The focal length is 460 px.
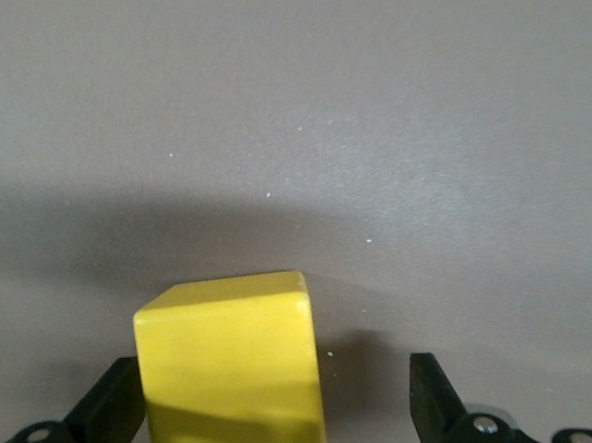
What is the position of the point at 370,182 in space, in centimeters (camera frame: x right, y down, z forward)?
(2.9, -1.5, 17.8)

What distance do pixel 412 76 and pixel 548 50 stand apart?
57 mm

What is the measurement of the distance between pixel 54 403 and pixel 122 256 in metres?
0.061

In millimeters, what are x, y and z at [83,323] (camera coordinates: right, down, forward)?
(-81, 39, 174)

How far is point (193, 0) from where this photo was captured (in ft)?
0.584

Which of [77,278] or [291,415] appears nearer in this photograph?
[291,415]

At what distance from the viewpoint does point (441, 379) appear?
13.4cm

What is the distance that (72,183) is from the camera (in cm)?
17.6

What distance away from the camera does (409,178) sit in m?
0.178

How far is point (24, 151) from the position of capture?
17.5cm

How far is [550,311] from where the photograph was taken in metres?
0.178

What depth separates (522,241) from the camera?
17.9 cm

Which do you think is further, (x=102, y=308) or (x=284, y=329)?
(x=102, y=308)

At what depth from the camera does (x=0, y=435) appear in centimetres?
17.3

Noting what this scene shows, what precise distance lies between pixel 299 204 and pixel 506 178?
83mm

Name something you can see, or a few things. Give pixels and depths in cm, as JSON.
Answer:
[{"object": "yellow block", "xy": [232, 392], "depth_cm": 13.4}]
